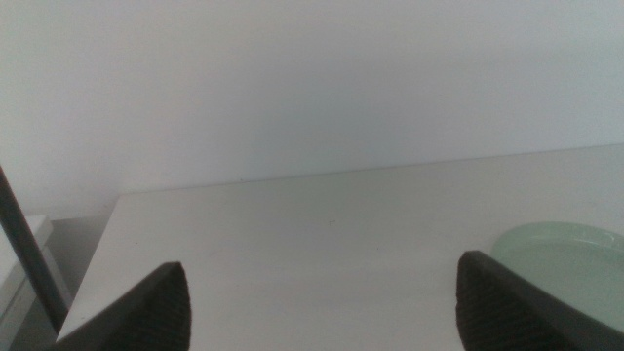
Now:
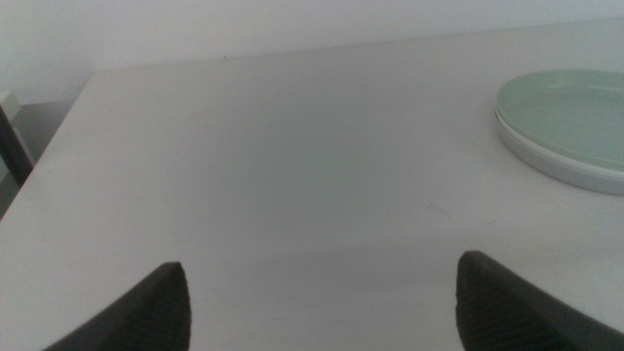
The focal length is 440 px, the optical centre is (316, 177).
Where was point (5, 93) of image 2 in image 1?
[40, 217]
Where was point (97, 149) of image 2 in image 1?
hidden
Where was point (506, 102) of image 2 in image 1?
[499, 255]
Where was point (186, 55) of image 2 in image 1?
[207, 179]
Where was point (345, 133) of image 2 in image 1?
[352, 282]
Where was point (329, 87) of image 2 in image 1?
[337, 221]
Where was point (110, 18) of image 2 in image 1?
[141, 150]
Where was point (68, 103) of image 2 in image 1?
[96, 219]
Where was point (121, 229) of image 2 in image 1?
out of view
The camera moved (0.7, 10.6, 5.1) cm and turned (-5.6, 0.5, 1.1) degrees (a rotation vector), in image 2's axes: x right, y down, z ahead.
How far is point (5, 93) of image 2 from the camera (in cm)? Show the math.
Same point in image 1: (40, 217)
Lens distortion: small
With the camera's turn undone = (40, 217) rotated by (5.6, -0.5, -1.1) degrees = (36, 179)
Shift in y = 179 - 93 = 86 px
Pixels from centre = 179 - 177 = 2 px
Depth = (focal length * move down - pixels from centre * move ahead) / shift = (440 * 10.6 - 2 * 5.1) / 86 = (4664 - 10.2) / 86 = 4653.8 / 86 = 54.1 cm
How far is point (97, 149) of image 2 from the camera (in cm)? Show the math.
Same point in image 1: hidden, so can't triangulate
Depth: about 43.0 cm
